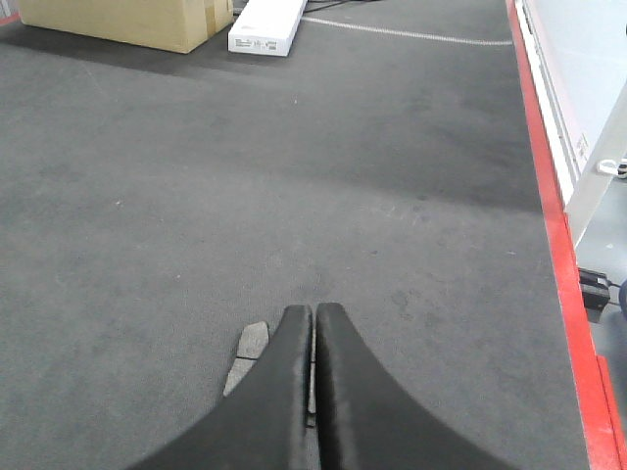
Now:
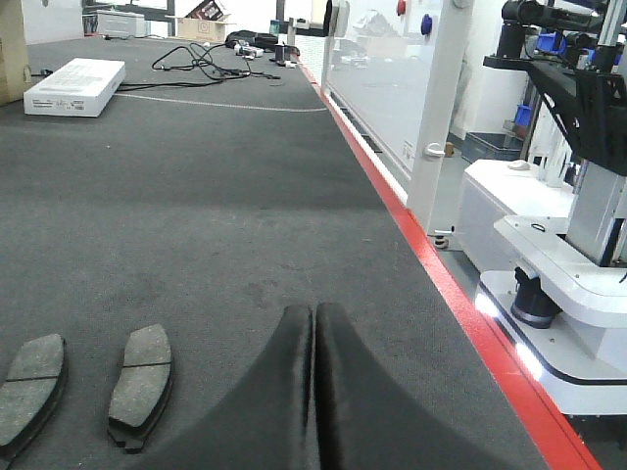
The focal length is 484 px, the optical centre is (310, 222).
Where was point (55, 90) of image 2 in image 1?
[253, 29]
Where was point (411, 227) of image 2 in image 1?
[561, 241]
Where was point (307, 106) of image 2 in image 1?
[490, 35]
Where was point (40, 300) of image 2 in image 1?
[251, 282]
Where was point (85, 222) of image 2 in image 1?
[278, 202]
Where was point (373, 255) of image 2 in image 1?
[513, 273]
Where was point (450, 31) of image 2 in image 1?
out of view
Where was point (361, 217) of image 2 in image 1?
[512, 222]
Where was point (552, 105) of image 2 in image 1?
out of view
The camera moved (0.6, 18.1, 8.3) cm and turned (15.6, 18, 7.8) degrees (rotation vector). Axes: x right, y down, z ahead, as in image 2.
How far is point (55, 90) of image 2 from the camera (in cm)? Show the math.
In image 1: (253, 29)
Lens distortion: small
With the camera's turn undone = (253, 29) rotated by (-15.6, -18, -7.8) degrees = (78, 180)
Parallax in y = 180 - 90 = 90 px
Pixels from centre = 180 - 222 = -42 px
Depth = (focal length * move down - pixels from centre * move ahead) / parallax = (484 * 18.1 - (-42) * 8.3) / 90 = (8760.4 - (-348.6)) / 90 = 9109 / 90 = 101.2 cm
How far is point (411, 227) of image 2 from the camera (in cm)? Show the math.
In image 1: (561, 241)
Lens distortion: small
With the camera's turn undone = (561, 241) rotated by (-15.6, -18, -7.8) degrees = (405, 346)
Parallax in y = 346 - 227 = 119 px
Pixels from centre = 346 - 222 = 124 px
Depth = (focal length * move down - pixels from centre * move ahead) / parallax = (484 * 18.1 - 124 * 8.3) / 119 = (8760.4 - 1029.2) / 119 = 7731.2 / 119 = 65.0 cm
